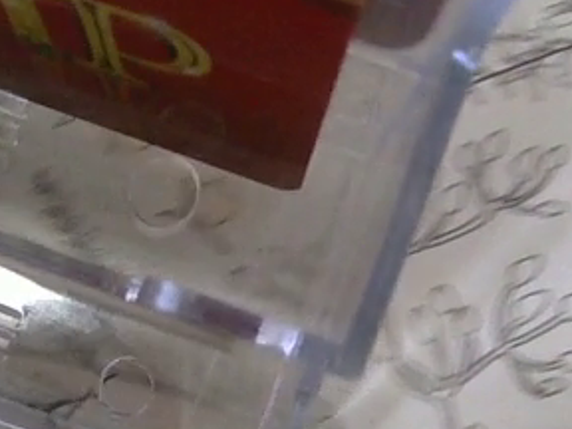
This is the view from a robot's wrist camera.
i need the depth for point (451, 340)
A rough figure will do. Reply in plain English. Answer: Depth: 5 in.
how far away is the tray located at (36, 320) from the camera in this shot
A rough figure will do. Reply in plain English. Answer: 5 in or so.
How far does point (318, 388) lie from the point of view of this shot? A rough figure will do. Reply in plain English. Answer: That's 5 in.
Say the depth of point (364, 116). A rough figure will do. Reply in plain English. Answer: That's 5 in.
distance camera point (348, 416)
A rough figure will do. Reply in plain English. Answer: Looks like 5 in.
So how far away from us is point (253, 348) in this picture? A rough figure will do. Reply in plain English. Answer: It's 5 in away.
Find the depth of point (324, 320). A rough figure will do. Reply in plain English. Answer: Roughly 5 in.
